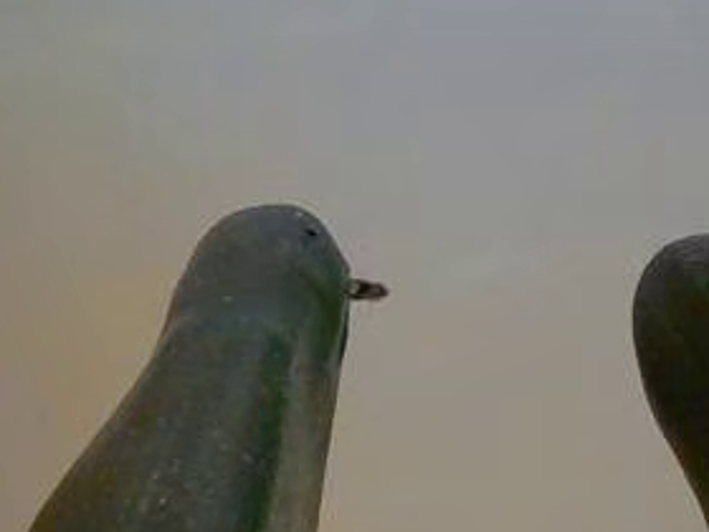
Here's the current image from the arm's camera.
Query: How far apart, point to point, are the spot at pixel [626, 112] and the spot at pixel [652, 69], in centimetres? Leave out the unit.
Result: 2.5
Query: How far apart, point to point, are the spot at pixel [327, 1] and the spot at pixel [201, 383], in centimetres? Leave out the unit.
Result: 44.3
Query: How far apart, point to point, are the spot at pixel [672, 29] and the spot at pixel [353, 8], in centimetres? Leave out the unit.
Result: 15.0
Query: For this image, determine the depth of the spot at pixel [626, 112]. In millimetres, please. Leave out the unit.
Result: 475
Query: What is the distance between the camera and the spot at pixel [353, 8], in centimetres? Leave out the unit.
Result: 48.9
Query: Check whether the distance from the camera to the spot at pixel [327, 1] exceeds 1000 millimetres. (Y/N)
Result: N
